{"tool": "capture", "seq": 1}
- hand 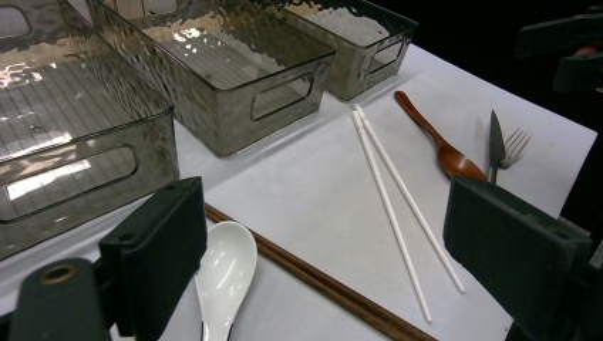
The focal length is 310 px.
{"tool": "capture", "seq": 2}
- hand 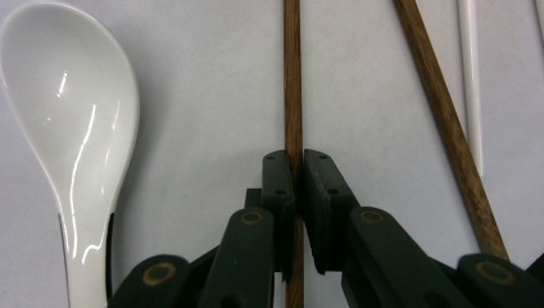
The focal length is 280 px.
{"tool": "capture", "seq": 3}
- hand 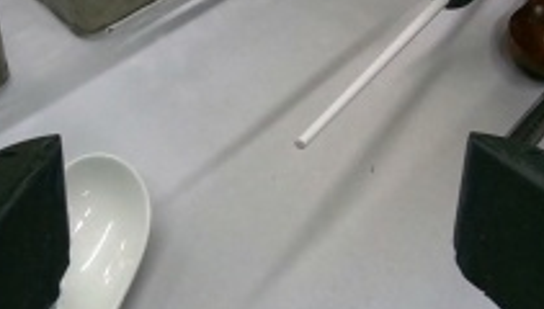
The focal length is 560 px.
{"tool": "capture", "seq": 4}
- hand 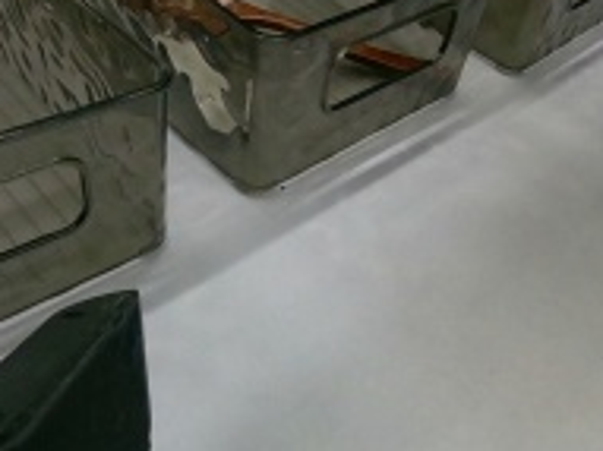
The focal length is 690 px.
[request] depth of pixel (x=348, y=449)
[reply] 22.0 cm.
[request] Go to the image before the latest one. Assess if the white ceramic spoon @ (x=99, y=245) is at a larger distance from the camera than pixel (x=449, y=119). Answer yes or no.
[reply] No.
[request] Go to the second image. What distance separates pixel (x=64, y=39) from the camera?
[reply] 8.9 cm.
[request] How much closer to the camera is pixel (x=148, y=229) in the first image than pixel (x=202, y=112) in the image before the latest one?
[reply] 20.4 cm.
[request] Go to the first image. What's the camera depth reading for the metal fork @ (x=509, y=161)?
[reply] 36.7 cm.
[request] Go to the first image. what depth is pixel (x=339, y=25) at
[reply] 51.4 cm.
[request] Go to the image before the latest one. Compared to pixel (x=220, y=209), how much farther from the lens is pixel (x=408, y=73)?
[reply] 7.1 cm.
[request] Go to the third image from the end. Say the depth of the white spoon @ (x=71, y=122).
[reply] 10.0 cm.
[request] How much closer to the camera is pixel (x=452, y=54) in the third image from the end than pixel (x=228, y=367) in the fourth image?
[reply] 12.6 cm.
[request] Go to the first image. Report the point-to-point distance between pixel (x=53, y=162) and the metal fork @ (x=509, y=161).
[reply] 43.9 cm.
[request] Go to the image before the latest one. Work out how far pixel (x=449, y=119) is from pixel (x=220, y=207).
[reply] 13.5 cm.
